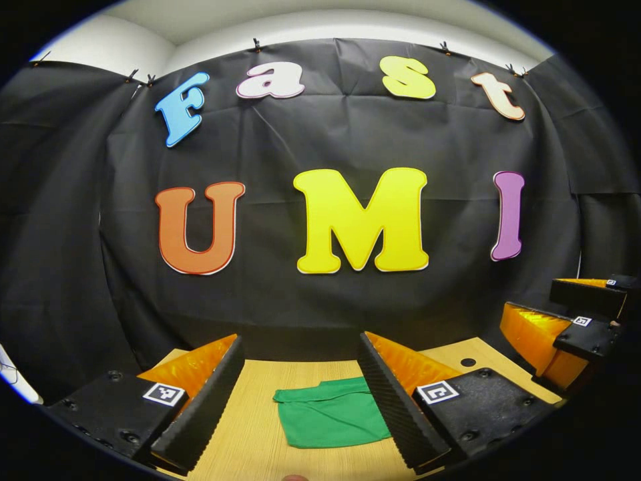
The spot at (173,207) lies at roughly nineteen inches from the camera.
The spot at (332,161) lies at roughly nineteen inches from the camera.
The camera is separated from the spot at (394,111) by eighteen inches.
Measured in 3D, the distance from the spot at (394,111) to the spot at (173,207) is twenty-seven inches.
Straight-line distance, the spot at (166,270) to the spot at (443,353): thirty-three inches.
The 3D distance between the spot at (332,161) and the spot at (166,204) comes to eighteen inches.
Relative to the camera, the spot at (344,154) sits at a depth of nineteen inches.
